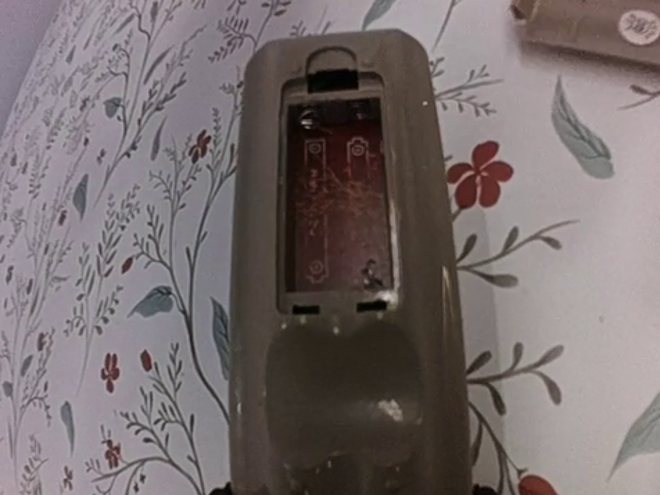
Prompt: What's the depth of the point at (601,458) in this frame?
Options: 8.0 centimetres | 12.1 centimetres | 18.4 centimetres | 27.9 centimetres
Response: 8.0 centimetres

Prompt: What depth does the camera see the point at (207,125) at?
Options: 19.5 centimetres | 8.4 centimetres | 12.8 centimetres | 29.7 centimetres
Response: 19.5 centimetres

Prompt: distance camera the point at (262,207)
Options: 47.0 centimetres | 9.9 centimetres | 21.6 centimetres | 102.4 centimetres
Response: 9.9 centimetres

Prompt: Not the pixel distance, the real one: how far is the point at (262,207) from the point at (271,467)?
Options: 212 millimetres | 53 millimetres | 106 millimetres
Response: 53 millimetres

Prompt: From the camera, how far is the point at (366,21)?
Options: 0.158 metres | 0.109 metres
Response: 0.158 metres

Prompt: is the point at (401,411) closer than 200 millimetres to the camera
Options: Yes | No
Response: Yes

